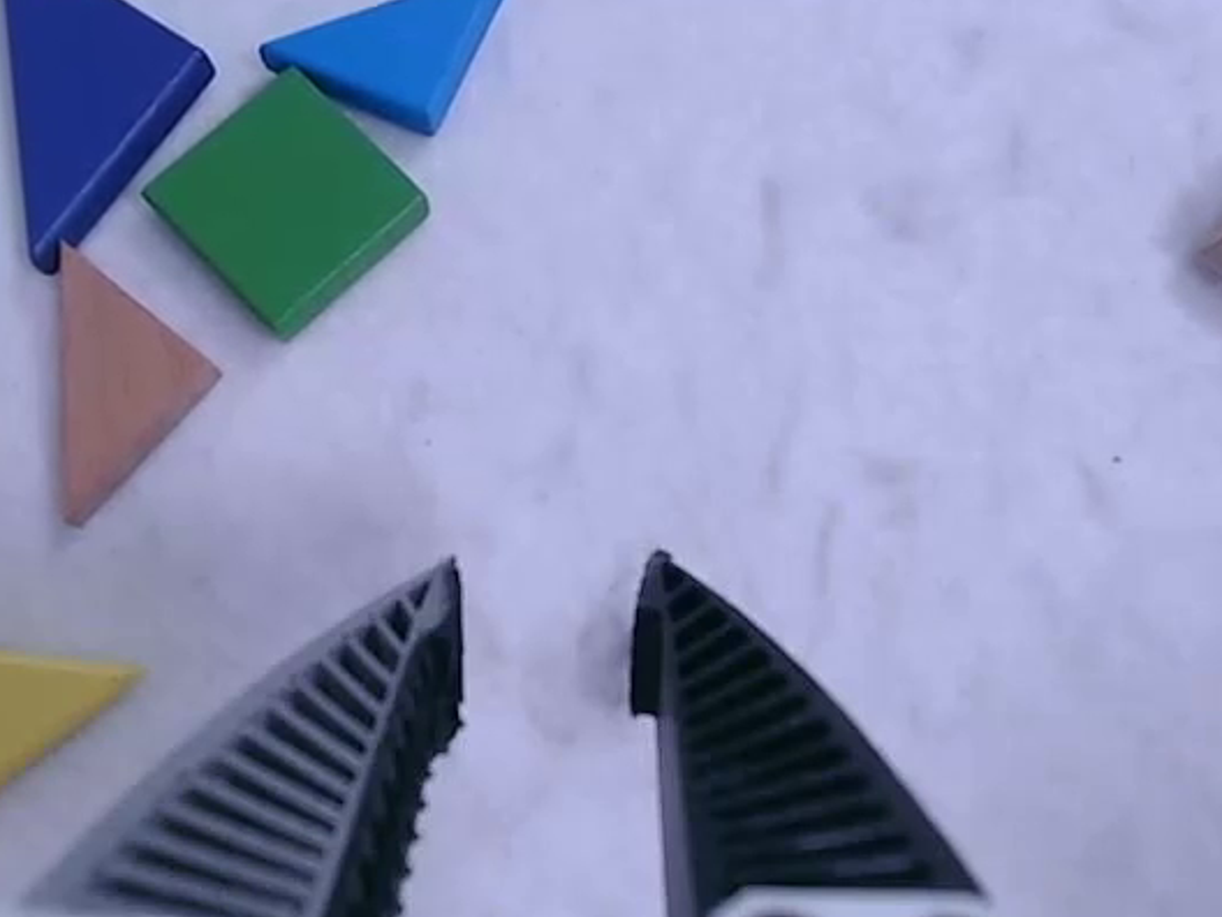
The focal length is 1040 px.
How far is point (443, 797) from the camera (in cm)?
16.9
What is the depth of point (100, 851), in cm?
8.4
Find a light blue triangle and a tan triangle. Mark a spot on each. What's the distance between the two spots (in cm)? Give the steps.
Light blue triangle: pixel (394, 56), depth ≈ 19.2 cm
Tan triangle: pixel (133, 373), depth ≈ 17.9 cm
Gap in the image plane ≈ 7.3 cm
Depth gap = 19.2 - 17.9 = 1.3 cm
Distance = √(gap in the image plane² + depth gap²) = √(7.3² + 1.3²) = 7.4 cm
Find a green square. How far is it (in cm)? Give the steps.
Pixel: (285, 195)
Edge pixels: (218, 128), (360, 274)
Apparent size = √((360 - 218)² + (274 - 128)²) = 204 px
Physical size ≈ 3.7 cm
Distance from the camera = focal length · physical size / apparent size = 1040 · 3.7 / 204 = 18.9 cm
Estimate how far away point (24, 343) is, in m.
0.186
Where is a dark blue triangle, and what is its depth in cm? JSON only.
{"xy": [105, 79], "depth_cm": 19.1}
